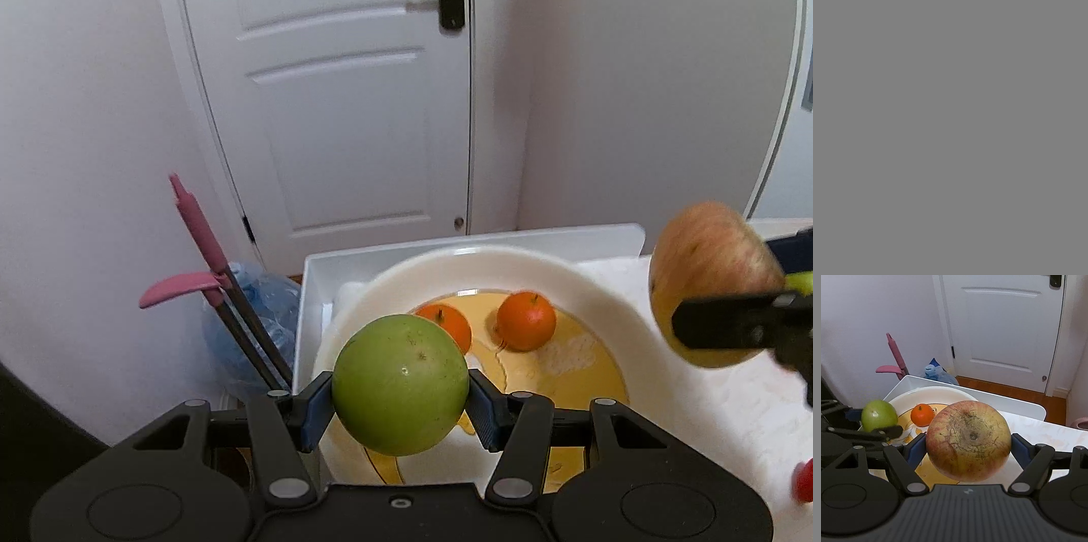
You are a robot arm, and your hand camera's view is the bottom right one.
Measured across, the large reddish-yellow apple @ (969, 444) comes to 6 cm.
